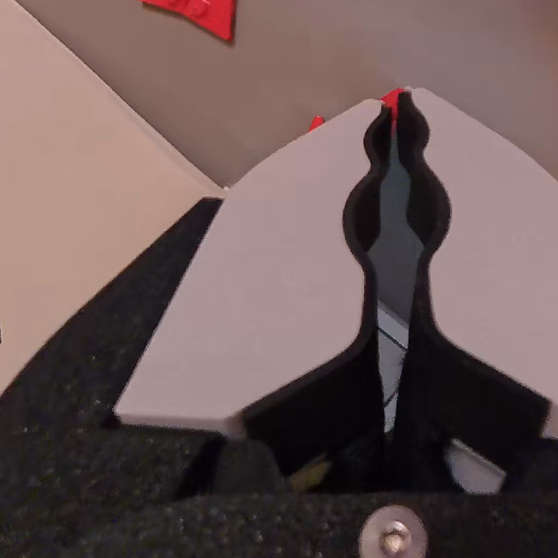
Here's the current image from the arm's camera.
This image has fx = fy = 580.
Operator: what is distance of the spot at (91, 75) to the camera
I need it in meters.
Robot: Around 0.170 m.
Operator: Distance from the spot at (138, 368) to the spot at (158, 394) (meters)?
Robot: Around 0.005 m.
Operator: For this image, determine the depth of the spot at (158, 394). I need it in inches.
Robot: It's roughly 3.0 in from the lens.
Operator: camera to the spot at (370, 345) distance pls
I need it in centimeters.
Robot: 7.5 cm.
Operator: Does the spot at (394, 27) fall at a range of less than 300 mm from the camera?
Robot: yes
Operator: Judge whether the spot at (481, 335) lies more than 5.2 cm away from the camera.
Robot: yes
